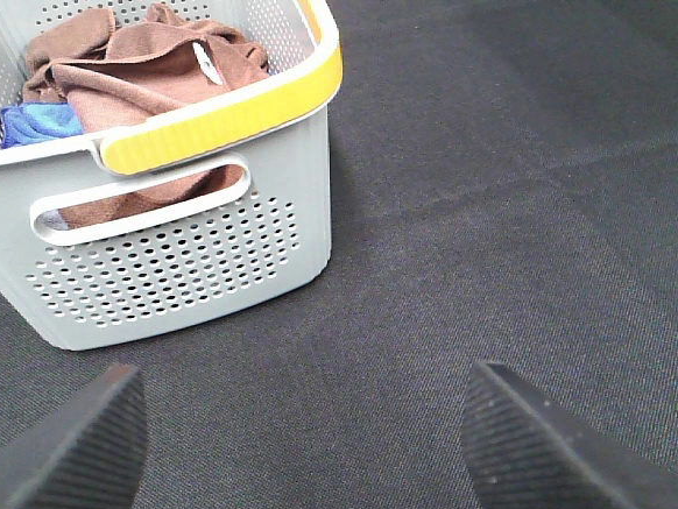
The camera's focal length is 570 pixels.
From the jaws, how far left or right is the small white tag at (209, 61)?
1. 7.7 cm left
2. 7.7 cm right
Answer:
1
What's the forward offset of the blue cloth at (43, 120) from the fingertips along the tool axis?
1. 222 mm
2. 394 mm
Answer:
2
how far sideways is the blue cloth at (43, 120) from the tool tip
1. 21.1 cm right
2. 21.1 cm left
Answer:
2
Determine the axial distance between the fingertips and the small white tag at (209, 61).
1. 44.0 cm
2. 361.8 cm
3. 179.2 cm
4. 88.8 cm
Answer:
1
